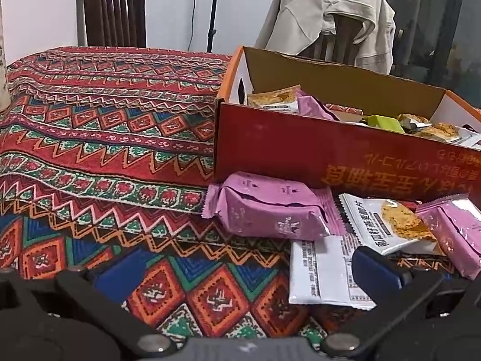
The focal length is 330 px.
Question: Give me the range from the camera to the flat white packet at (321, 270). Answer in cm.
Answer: ~18.2 cm

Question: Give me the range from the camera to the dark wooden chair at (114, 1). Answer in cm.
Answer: ~79.5 cm

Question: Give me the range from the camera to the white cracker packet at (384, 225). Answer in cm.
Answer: ~22.4 cm

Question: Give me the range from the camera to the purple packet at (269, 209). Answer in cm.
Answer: ~19.7 cm

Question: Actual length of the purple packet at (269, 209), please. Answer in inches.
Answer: ~3.6 in

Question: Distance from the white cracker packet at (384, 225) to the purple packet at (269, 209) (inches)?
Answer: ~3.7 in

